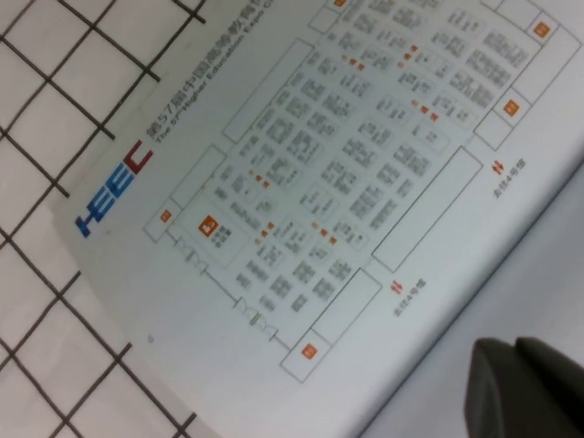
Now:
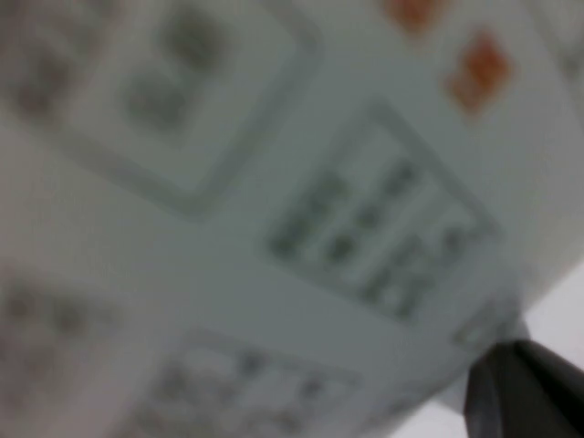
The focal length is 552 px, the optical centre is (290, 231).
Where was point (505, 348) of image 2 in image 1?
on the gripper
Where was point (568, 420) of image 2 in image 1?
on the gripper
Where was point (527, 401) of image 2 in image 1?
on the gripper
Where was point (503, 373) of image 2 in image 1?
on the gripper
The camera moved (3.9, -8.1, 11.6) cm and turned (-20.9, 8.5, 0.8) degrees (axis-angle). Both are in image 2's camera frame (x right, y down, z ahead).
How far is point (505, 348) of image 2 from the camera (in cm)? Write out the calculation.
Match in image 1: it moves with the camera, so can't triangulate
Estimated depth ~ 10.9 cm
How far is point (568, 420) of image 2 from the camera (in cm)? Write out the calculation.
Match in image 1: it moves with the camera, so can't triangulate
Estimated depth ~ 8.5 cm
